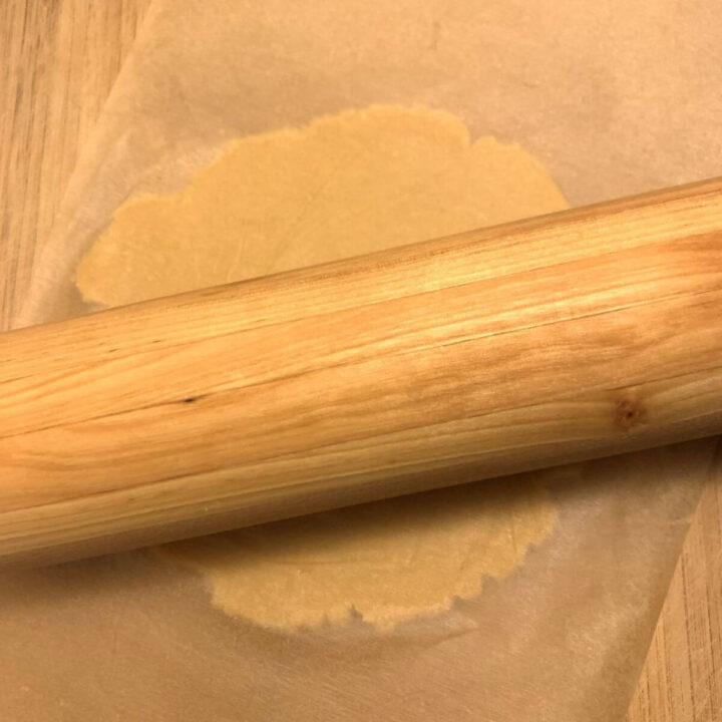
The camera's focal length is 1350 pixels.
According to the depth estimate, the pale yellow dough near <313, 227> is 37.4 cm from the camera.
